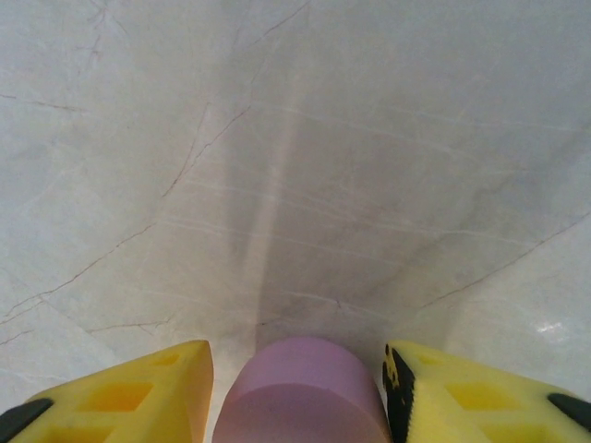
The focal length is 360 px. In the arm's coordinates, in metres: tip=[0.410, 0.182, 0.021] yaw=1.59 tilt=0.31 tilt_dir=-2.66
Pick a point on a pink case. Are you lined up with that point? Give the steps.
Pink case: pixel (304, 396)
Going straight down, the gripper lands at: (296, 359)
Gap right in the picture ≈ 0.003 m
Gap up in the picture ≈ 0.002 m
Picture right, in the arm's axes = (cos(yaw), sin(yaw)) = (cos(1.59), sin(1.59)) = (-0.019, 1.000)
Picture up, in the arm's axes = (-sin(yaw), cos(yaw)) = (-1.000, -0.019)
Move = gap right * picture right + gap up * picture up = 0.003 * (-0.019, 1.000) + 0.002 * (-1.000, -0.019) = (-0.002, 0.003) m
Goal = tip + move = (0.410, 0.182) + (-0.002, 0.003) = (0.408, 0.185) m
Distance to move = sqrt((-0.002)^2 + 0.003^2) = 0.004 m
Lined up (within 0.02 m)? 0.004 < 0.02, so yes
